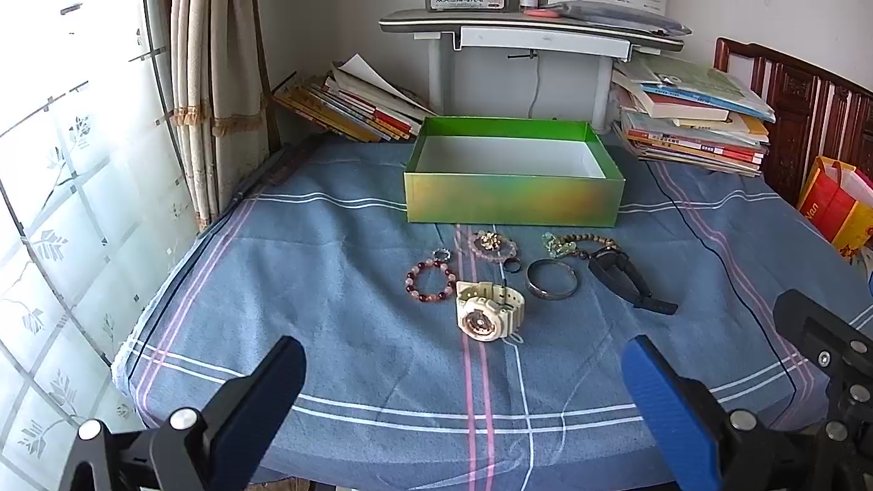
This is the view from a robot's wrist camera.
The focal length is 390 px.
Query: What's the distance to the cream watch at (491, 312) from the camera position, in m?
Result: 0.327 m from the camera.
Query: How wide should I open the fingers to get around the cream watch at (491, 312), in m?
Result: About 0.060 m.
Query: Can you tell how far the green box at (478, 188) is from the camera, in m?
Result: Around 0.464 m.
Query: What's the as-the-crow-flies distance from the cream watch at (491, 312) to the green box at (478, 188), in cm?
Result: Just about 18.3 cm.
